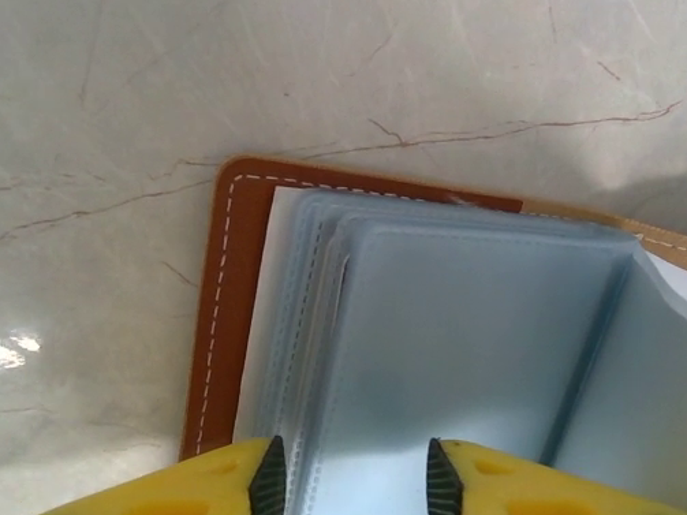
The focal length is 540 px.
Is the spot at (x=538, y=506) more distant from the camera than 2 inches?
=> Yes
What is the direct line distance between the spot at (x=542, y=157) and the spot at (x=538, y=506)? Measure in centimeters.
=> About 6.5 centimeters
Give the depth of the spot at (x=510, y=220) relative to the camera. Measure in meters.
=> About 0.100 meters
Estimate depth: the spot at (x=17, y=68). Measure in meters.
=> About 0.073 meters
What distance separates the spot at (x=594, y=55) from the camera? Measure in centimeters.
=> About 10.0 centimeters
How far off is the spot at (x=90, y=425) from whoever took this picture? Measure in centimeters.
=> About 9.5 centimeters
